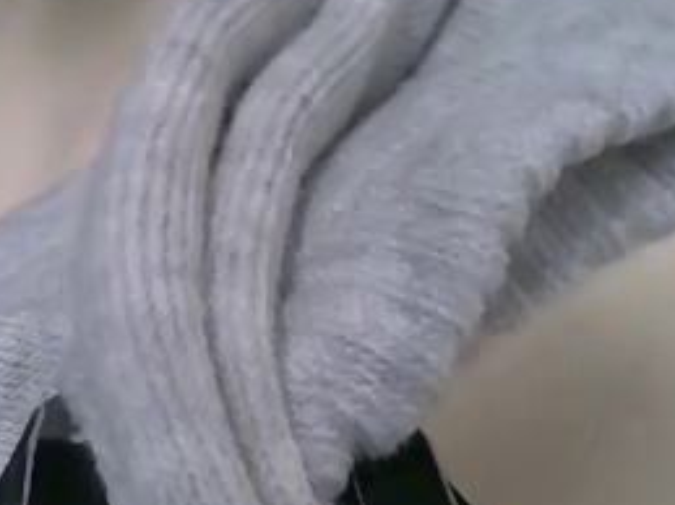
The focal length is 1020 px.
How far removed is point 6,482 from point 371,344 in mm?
26

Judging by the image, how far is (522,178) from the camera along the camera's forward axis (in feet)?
0.248

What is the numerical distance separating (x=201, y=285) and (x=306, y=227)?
1.1cm

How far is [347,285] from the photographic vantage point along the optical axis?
74mm

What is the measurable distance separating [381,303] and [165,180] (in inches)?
0.72

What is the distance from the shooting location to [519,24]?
0.307ft

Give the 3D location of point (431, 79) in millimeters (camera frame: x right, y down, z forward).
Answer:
(8, -15, 91)

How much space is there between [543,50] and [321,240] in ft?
0.086

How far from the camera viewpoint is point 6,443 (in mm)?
85

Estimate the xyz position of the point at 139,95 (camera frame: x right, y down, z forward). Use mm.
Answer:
(-16, -13, 83)

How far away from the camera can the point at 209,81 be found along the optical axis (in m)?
0.082

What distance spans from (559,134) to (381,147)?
0.046ft

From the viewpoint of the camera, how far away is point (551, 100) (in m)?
0.082

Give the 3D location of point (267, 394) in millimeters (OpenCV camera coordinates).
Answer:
(-5, 9, 68)

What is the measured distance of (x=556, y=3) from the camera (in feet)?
0.312

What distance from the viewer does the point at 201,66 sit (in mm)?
83

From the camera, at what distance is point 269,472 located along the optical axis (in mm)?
65
